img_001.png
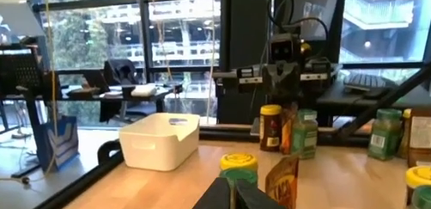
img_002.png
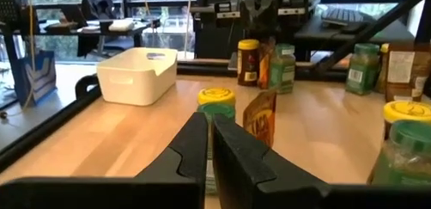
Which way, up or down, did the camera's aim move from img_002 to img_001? up
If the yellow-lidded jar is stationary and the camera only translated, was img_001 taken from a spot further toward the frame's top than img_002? yes
